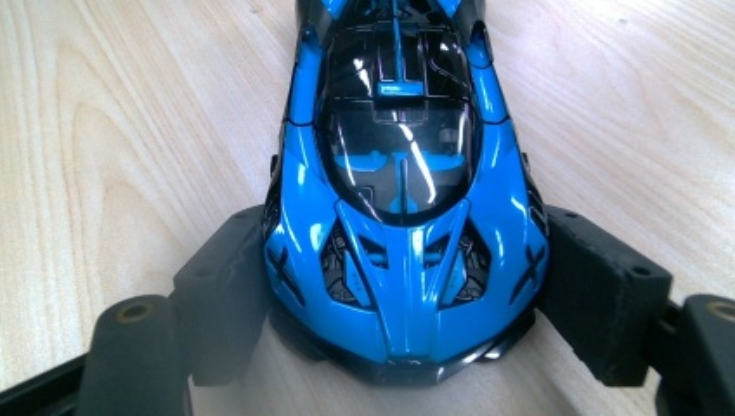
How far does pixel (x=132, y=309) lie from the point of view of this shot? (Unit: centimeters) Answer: Close to 5.4 centimeters.
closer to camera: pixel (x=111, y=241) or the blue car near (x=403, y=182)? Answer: Should be the blue car near (x=403, y=182).
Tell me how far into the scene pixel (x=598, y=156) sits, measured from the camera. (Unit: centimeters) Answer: The camera is 12.6 centimeters from pixel (x=598, y=156).
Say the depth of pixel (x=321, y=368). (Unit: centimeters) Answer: Close to 9.4 centimeters.
